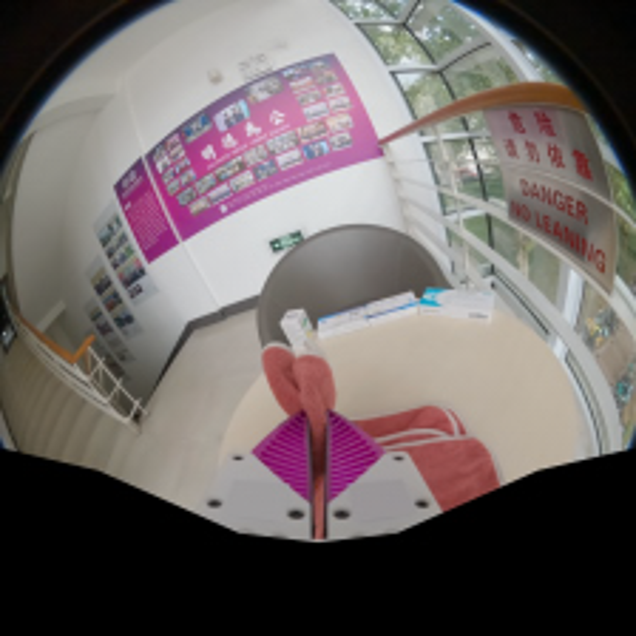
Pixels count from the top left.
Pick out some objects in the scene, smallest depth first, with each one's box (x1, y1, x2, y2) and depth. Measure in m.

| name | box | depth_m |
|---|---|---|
| small white box | [420, 287, 494, 321] | 0.453 |
| small white box | [366, 292, 417, 324] | 0.513 |
| small white box | [281, 309, 321, 355] | 0.514 |
| small white box | [318, 307, 369, 338] | 0.521 |
| gray chair | [258, 224, 449, 346] | 1.115 |
| purple wall poster | [148, 54, 383, 238] | 1.620 |
| purple wall poster | [114, 159, 179, 264] | 1.925 |
| green exit sign | [270, 230, 304, 253] | 2.271 |

